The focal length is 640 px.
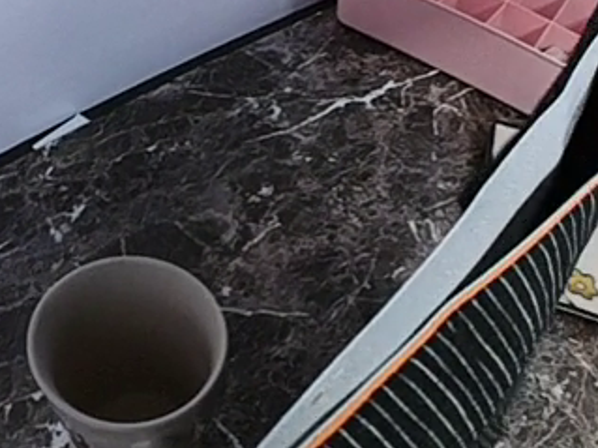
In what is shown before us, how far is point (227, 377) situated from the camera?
1.396 ft

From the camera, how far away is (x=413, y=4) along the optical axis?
0.658 m

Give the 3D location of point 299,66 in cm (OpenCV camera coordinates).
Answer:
(0.2, -16.7, 67.3)

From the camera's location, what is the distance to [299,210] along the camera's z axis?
1.754 ft

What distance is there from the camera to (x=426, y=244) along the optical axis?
52.9 centimetres

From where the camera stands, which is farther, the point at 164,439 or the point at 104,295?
the point at 104,295

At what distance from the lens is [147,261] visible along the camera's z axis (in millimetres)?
309

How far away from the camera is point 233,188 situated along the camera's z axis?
54.1 centimetres

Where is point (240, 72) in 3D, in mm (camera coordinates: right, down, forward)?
(-59, -157, 652)

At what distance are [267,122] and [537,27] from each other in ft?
1.146

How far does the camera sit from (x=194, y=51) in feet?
2.213

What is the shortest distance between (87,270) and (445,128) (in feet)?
1.418

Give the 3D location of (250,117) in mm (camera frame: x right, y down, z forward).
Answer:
(-46, -101, 605)

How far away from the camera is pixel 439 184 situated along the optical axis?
0.579 meters

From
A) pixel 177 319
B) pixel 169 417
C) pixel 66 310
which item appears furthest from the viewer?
pixel 177 319

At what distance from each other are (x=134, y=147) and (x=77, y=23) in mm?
125

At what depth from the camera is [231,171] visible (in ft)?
1.816

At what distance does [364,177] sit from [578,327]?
0.227m

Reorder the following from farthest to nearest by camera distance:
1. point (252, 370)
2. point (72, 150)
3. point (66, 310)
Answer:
1. point (72, 150)
2. point (252, 370)
3. point (66, 310)

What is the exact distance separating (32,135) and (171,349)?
33.6 cm

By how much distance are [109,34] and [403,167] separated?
0.995 ft

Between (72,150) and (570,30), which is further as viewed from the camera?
(570,30)

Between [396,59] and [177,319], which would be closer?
[177,319]
